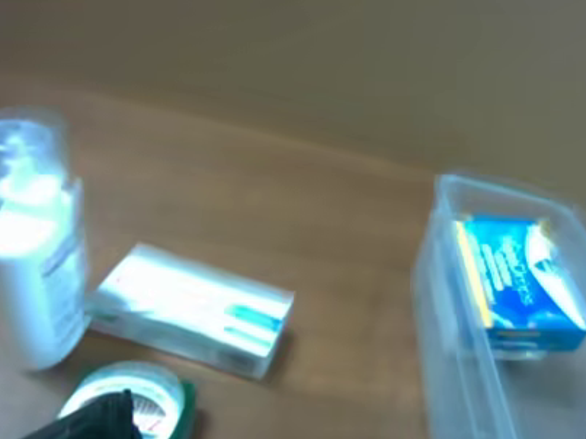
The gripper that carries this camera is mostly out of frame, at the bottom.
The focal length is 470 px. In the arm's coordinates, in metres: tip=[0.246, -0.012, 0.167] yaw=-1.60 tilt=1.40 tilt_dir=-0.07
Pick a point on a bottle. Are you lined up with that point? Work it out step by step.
Bottle: at (32, 242)
Going straight down, the gripper lands: below the image
Offset right in the image ~ -0.143 m
Offset up in the image ~ 0.127 m
Image right, in the arm's axes = (cos(yaw), sin(yaw)) = (cos(-1.60), sin(-1.60)) = (-0.029, -1.000)
Image up, in the arm's axes = (-sin(yaw), cos(yaw)) = (1.000, -0.029)
Move = offset right * image right + offset up * image up = -0.143 * (-0.029, -1.000) + 0.127 * (1.000, -0.029) = (0.131, 0.139) m
Target = tip + move = (0.246, -0.012) + (0.131, 0.139) = (0.377, 0.127) m
Length of the move = sqrt(0.131**2 + 0.139**2) = 0.191 m
Lined up (within 0.02 m)? 0.191 >= 0.02, so no
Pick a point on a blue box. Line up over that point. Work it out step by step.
Blue box: at (524, 295)
Going straight down, the gripper lands: below the image
Offset right in the image ~ 0.143 m
Offset up in the image ~ 0.194 m
Image right, in the arm's axes = (cos(yaw), sin(yaw)) = (cos(-1.60), sin(-1.60)) = (-0.029, -1.000)
Image up, in the arm's axes = (-sin(yaw), cos(yaw)) = (1.000, -0.029)
Move = offset right * image right + offset up * image up = 0.143 * (-0.029, -1.000) + 0.194 * (1.000, -0.029) = (0.190, -0.149) m
Target = tip + move = (0.246, -0.012) + (0.190, -0.149) = (0.436, -0.161) m
Length of the move = sqrt(0.190**2 + (-0.149)**2) = 0.241 m
Lined up to begin with (within 0.02 m)? 0.241 >= 0.02, so no
